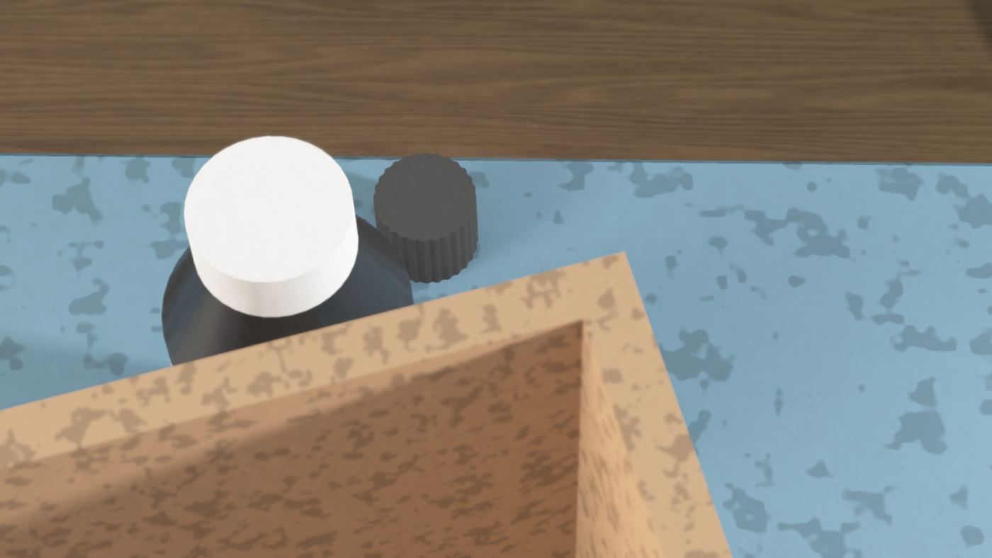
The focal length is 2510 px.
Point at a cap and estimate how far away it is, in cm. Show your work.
Location: (428, 215)
Edge pixels: (420, 154), (432, 281)
Apparent size = √((432 − 420)² + (281 − 154)²) = 128 px
Physical size ≈ 3.0 cm
Depth = focal length × physical size ÷ apparent size = 2510 × 3.0 ÷ 128 = 58.8 cm
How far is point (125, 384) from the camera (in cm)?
32.0
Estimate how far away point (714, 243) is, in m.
0.585
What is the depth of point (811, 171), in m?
0.594
